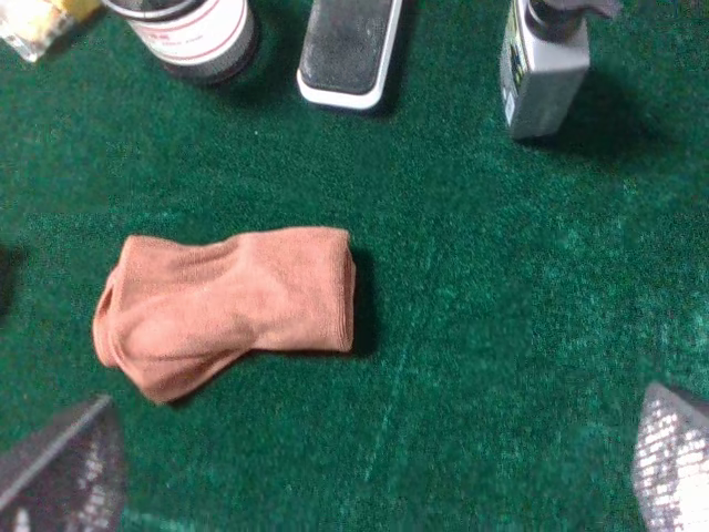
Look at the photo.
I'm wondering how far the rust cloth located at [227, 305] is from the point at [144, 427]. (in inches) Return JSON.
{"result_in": 4.1}
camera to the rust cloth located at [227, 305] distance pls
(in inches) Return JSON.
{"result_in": 17.7}
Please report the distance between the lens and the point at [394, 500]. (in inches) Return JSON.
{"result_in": 17.2}
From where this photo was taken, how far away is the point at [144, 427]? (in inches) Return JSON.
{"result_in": 18.3}
